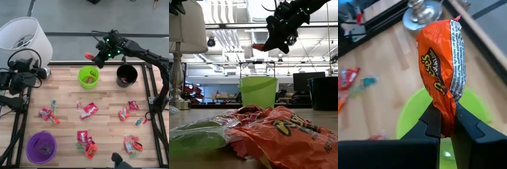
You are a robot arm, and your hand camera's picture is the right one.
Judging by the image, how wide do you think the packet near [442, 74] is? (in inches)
Somewhere near 1.1 inches.
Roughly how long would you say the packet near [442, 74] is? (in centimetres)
My estimate is 7.0 centimetres.
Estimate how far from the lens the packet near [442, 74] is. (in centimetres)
Around 8.6 centimetres.
